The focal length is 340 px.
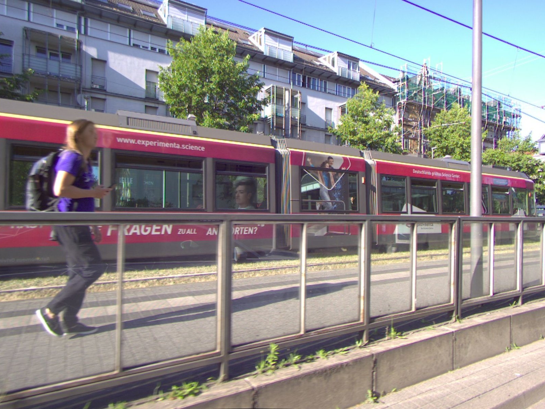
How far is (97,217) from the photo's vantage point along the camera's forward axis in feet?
5.34

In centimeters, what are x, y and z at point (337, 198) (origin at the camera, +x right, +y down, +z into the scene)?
(197, -16, 1034)

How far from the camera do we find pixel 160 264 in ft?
25.0

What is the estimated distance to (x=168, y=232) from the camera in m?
7.50

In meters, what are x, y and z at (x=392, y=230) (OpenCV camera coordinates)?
(4.07, 0.85, 11.62)

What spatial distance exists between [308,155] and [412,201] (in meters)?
4.77

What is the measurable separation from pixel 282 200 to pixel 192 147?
2773 millimetres

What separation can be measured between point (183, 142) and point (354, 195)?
5636mm

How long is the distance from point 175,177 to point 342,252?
5.58 meters

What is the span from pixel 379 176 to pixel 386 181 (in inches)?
11.1

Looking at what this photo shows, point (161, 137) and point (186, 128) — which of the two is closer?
point (161, 137)

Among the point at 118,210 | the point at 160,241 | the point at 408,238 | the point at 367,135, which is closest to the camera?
the point at 118,210

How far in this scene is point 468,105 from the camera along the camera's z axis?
3.81 m

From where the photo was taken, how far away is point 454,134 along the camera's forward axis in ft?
121

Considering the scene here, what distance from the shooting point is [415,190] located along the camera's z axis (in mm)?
12253

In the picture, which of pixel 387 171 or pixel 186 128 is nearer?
pixel 186 128

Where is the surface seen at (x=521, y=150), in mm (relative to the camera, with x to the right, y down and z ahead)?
(32956, -6848, 46403)

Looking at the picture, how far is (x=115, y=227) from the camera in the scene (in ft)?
5.44

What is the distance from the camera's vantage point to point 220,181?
26.6 ft

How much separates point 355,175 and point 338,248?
8.06ft

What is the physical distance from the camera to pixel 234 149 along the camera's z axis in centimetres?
843

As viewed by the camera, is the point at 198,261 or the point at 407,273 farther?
the point at 198,261

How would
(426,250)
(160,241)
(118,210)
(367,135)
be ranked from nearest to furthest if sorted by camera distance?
1. (118,210)
2. (160,241)
3. (426,250)
4. (367,135)
